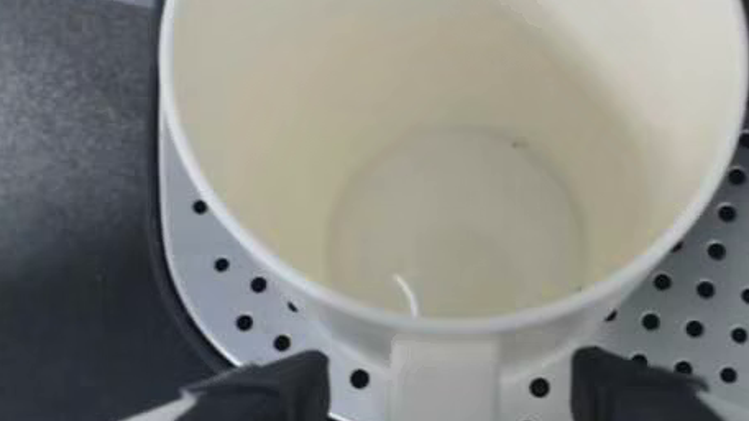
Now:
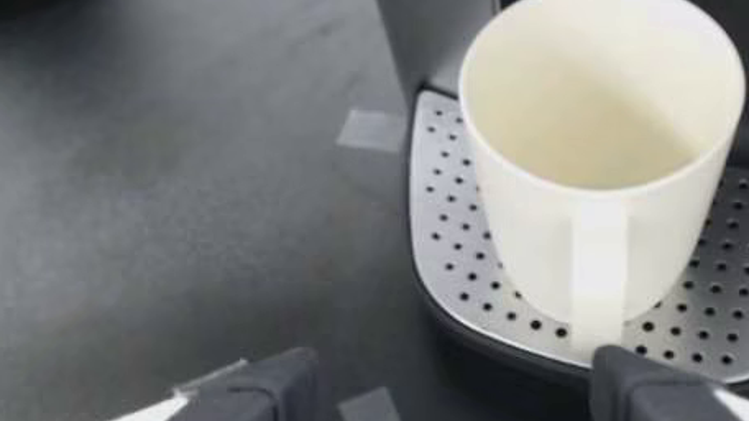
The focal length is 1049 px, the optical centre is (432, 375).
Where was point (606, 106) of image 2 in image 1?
[481, 16]
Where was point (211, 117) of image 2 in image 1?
out of view
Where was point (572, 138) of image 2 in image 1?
[422, 61]
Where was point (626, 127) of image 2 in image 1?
[516, 49]
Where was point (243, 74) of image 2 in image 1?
out of view
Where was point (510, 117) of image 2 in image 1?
[296, 55]
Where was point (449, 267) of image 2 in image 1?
[220, 264]
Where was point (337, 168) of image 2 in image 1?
[60, 39]
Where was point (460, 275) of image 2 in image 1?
[237, 285]
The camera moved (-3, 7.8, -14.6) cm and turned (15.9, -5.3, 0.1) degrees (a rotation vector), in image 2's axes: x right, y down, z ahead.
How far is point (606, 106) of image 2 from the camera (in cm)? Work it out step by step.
Match in image 1: (481, 16)
Lens distortion: small
With the camera's turn undone = (481, 16) rotated by (-15.9, 5.3, -0.1) degrees = (574, 319)
Shift in y = 319 − 106 = 213 px
Pixels from centre = 319 − 375 = -56 px
Depth = (focal length × move down − pixels from centre × move ahead) ÷ shift = (1049 × 7.8 − (-56) × (-14.6)) ÷ 213 = (8182.2 − 817.6) ÷ 213 = 7364.6 ÷ 213 = 34.6 cm
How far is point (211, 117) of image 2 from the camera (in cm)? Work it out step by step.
Match in image 1: out of view, so can't triangulate
Depth ≈ 45.6 cm
